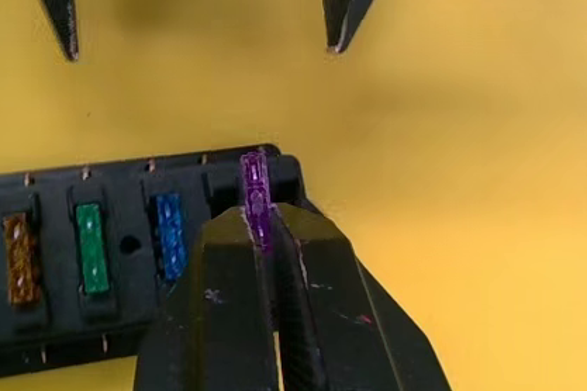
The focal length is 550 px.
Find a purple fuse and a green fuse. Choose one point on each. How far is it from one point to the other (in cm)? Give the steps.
Purple fuse: pixel (254, 162), depth ≈ 11.3 cm
Green fuse: pixel (93, 265), depth ≈ 12.7 cm
Offset across the image ≈ 4.3 cm
Depth offset = 12.7 - 11.3 = 1.4 cm
Distance = √(offset across the image² + depth offset²) = √(4.3² + 1.4²) = 4.5 cm
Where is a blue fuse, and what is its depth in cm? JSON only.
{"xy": [169, 201], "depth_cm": 13.3}
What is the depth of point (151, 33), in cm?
17.1
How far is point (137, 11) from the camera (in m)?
0.172
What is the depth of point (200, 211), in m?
0.136
